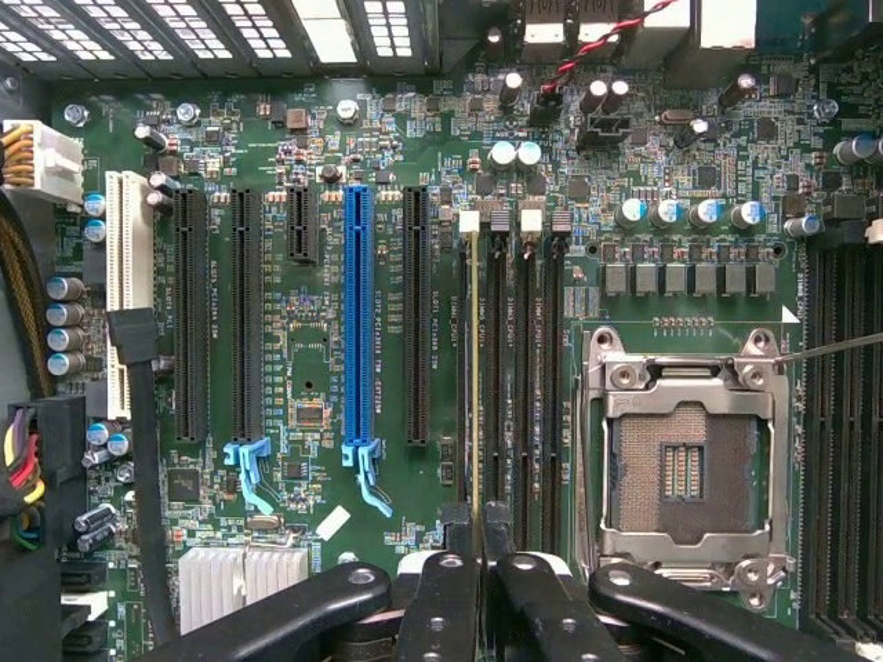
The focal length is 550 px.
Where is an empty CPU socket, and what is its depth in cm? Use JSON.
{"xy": [686, 469], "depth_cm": 19.4}
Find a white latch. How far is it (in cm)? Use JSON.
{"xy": [469, 218], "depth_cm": 17.7}
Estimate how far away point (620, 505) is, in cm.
19.4
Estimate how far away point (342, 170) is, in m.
0.197
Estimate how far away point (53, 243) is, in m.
0.198
